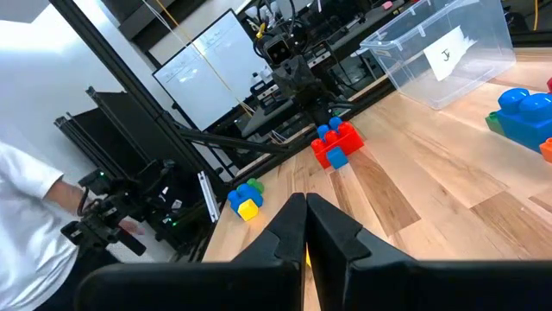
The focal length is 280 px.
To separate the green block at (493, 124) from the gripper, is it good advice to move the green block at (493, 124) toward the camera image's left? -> no
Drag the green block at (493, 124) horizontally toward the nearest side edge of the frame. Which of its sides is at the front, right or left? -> right
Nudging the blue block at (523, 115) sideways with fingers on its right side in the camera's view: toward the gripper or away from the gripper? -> toward the gripper
